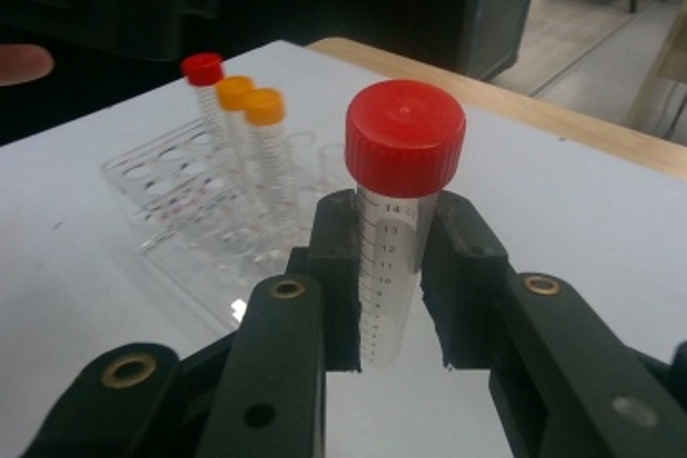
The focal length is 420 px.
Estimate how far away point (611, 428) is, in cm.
4.3
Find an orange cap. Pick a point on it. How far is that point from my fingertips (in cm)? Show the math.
Where the fingertips would meet: pixel (393, 253), depth ≈ 11.2 cm
Orange cap: pixel (264, 104), depth ≈ 20.2 cm
Forward = object depth - fingertip depth = 20.2 - 11.2 = 9.0 cm
Right of the fingertips ≈ -5.6 cm
Down from the fingertips ≈ -6.7 cm
Straight-line distance = √(forward² + right² + down²) = √(9.0² + (-5.6)² + (-6.7)²) = 12.5 cm
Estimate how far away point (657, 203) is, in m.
0.33
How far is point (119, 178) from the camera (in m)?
0.24
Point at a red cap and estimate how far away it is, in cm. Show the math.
Pixel: (201, 65)
Edge pixels: (182, 69), (222, 69)
Span in the image = 222 - 182 = 40 px
Real span ≈ 2.1 cm
Depth = focal length × real span / span in the image = 420 × 2.1 / 40 = 22.1 cm
